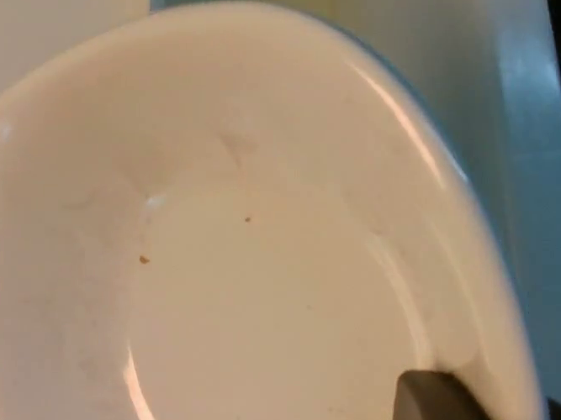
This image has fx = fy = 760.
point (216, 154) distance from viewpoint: 14 centimetres
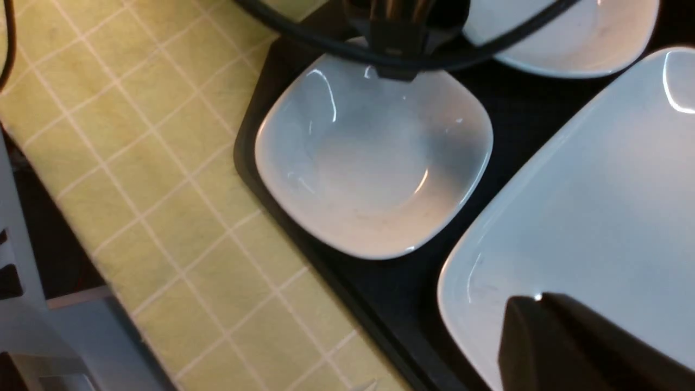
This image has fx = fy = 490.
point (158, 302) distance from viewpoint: 30 centimetres
